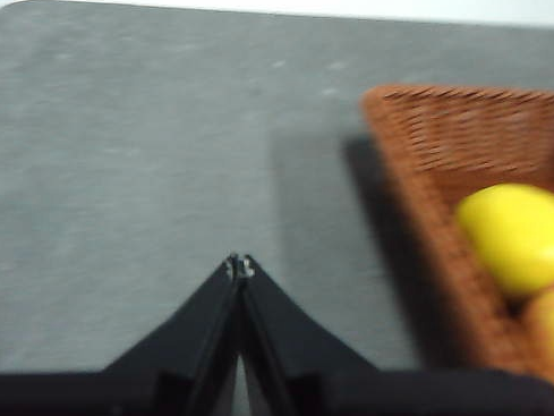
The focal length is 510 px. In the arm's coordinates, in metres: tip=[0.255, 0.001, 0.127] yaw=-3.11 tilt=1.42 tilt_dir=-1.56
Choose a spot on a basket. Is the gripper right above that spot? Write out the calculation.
Basket: pixel (469, 138)
Where the gripper would land: below the picture
Gap right in the picture ≈ 0.183 m
Gap up in the picture ≈ 0.250 m
Picture right, in the arm's axes = (cos(yaw), sin(yaw)) = (cos(-3.11), sin(-3.11)) = (-1.000, -0.032)
Picture up, in the arm's axes = (-sin(yaw), cos(yaw)) = (0.032, -1.000)
Move = gap right * picture right + gap up * picture up = 0.183 * (-1.000, -0.032) + 0.250 * (0.032, -1.000) = (-0.175, -0.256) m
New position = tip + move = (0.255, 0.001) + (-0.175, -0.256) = (0.080, -0.255) m
Distance to move = sqrt((-0.175)^2 + (-0.256)^2) = 0.310 m
Lined up (within 0.02 m)? 0.310 >= 0.02, so no
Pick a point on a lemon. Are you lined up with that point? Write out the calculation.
Lemon: pixel (525, 237)
Where the gripper would land: below the picture
Gap right in the picture ≈ 0.146 m
Gap up in the picture ≈ 0.102 m
Picture right, in the arm's axes = (cos(yaw), sin(yaw)) = (cos(-3.11), sin(-3.11)) = (-1.000, -0.032)
Picture up, in the arm's axes = (-sin(yaw), cos(yaw)) = (0.032, -1.000)
Move = gap right * picture right + gap up * picture up = 0.146 * (-1.000, -0.032) + 0.102 * (0.032, -1.000) = (-0.143, -0.107) m
New position = tip + move = (0.255, 0.001) + (-0.143, -0.107) = (0.112, -0.106) m
Distance to move = sqrt((-0.143)^2 + (-0.107)^2) = 0.179 m
Lined up (within 0.02 m)? 0.179 >= 0.02, so no
